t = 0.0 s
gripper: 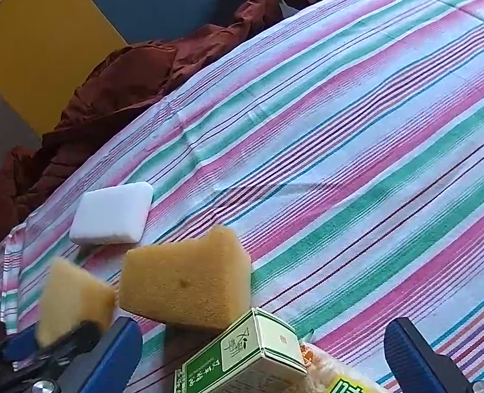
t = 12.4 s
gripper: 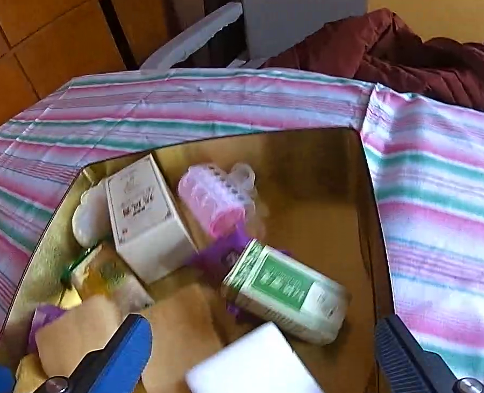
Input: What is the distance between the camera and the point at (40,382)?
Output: 167 millimeters
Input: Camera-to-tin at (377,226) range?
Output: 185 millimeters
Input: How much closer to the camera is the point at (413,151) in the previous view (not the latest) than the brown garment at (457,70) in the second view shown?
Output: 181 millimeters
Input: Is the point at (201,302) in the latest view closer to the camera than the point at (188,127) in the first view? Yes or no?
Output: Yes
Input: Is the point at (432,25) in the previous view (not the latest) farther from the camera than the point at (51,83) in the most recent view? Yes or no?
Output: No
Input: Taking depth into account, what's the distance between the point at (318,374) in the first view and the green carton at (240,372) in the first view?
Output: 40 millimeters
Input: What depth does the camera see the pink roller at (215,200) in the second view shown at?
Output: 260 millimeters
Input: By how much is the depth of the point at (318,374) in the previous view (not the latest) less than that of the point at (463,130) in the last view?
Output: 157 millimeters
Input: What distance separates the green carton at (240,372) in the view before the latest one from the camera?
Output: 130 millimeters
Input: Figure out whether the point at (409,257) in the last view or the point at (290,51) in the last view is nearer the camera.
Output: The point at (409,257) in the last view
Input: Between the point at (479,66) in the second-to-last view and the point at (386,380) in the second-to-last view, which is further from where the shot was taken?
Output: The point at (479,66) in the second-to-last view
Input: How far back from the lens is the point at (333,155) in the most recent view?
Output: 271 millimeters
